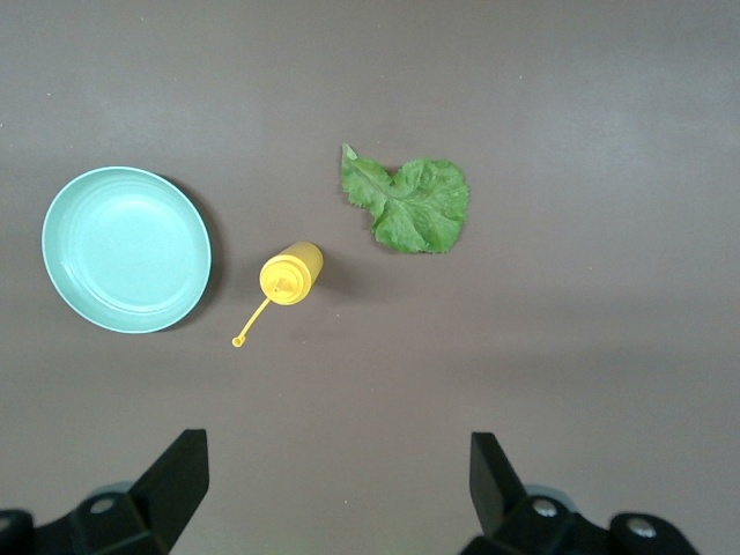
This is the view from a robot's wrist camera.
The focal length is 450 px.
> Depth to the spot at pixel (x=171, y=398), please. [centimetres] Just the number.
58.9
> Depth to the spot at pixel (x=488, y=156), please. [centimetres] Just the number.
52.8
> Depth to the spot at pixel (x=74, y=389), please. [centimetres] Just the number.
58.6
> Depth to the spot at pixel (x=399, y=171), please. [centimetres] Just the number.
52.6
